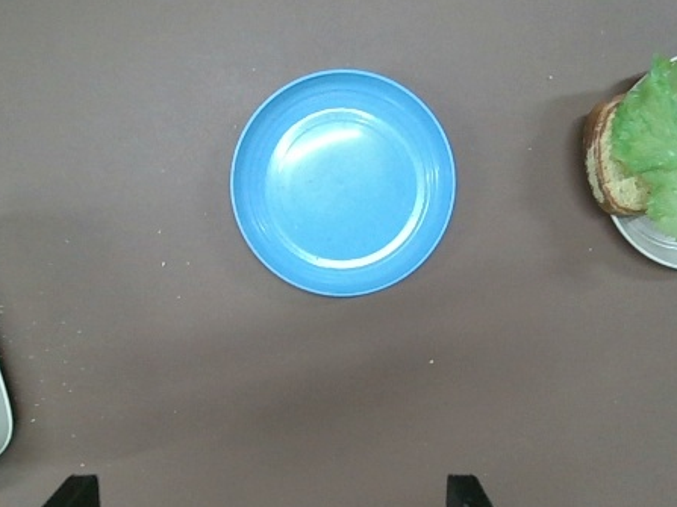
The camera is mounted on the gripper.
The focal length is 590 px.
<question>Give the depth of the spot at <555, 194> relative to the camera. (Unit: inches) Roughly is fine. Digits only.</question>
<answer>22</answer>
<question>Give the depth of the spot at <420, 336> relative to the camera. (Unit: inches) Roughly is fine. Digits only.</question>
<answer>22</answer>
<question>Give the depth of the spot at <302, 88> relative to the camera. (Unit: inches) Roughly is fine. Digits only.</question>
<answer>20</answer>
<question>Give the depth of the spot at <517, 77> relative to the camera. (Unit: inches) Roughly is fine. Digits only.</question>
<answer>21</answer>
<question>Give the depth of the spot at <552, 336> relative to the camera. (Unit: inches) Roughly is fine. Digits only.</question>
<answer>22</answer>
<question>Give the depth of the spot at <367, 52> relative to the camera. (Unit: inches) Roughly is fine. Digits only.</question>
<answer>21</answer>
